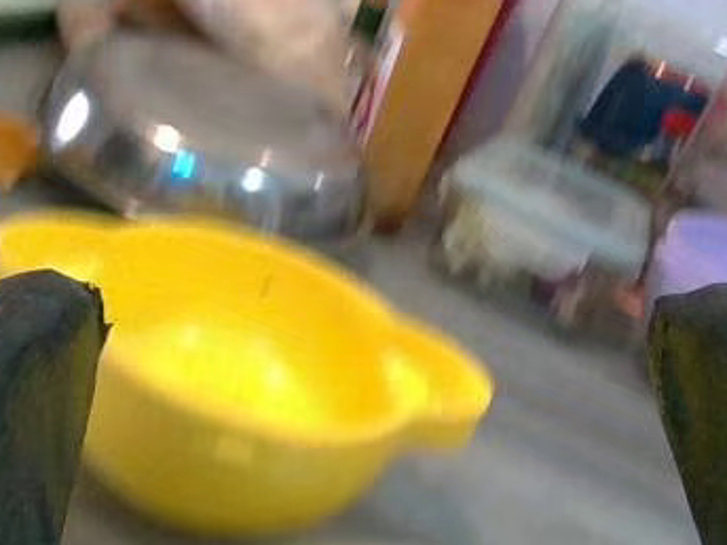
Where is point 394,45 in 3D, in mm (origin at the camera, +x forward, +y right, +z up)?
(452, 16, 120)

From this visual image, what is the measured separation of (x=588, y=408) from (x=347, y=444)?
20.9 cm

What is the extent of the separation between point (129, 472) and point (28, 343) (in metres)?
0.141

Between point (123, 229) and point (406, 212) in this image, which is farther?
point (406, 212)

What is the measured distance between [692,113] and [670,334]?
1.804 feet

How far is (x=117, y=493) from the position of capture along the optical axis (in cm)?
22.8

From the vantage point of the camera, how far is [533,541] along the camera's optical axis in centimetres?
28.4

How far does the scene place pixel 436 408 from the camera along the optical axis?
0.234 m

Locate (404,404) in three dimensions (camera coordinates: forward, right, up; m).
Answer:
(0.235, 0.011, -0.035)

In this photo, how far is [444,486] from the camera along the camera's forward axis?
0.292m

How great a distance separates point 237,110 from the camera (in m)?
0.397

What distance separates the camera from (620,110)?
62.2 cm

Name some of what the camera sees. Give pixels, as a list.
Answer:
- yellow bowl (246, 396)

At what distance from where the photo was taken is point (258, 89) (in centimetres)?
43.2

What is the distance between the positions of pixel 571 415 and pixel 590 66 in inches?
13.98

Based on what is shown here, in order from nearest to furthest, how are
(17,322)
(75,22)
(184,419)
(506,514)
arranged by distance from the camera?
(17,322), (184,419), (506,514), (75,22)

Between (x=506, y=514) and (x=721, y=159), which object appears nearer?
(x=506, y=514)

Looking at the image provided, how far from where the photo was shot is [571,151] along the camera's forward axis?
0.636m
